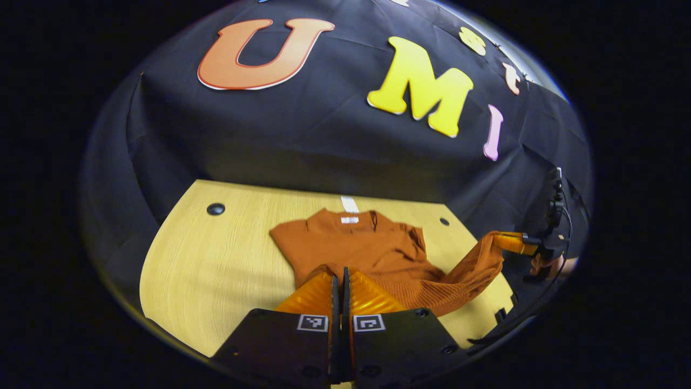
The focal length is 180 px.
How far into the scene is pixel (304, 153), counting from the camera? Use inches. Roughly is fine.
~18 inches
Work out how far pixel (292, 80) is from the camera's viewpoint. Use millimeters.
~306 millimeters
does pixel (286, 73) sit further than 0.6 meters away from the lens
no
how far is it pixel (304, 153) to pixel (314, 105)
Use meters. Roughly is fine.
~0.15 meters
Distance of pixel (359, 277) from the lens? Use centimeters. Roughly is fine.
~12 centimeters
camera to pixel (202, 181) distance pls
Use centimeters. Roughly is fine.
~44 centimeters
